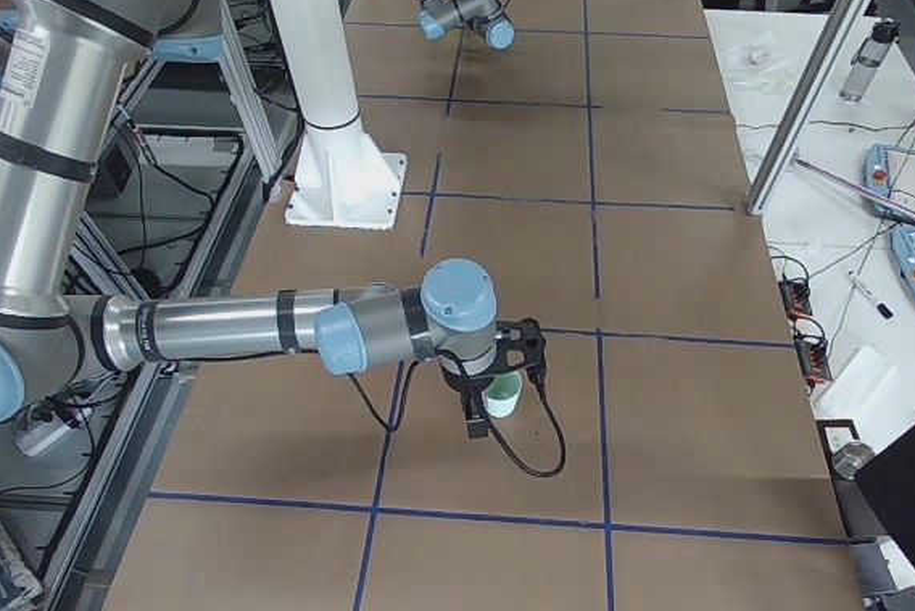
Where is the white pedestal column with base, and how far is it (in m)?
(345, 179), 1.383 m
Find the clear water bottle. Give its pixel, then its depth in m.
(869, 57), 1.822 m
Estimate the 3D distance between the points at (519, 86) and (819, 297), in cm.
101.7
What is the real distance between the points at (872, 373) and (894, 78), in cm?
127.0
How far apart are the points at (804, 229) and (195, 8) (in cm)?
147.6
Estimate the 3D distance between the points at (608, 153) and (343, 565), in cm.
118.8
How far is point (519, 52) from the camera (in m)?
1.865
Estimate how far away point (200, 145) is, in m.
2.772
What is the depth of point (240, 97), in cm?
126.0
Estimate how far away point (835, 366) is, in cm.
131.7
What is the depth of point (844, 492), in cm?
106.9
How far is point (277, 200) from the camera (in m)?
1.456
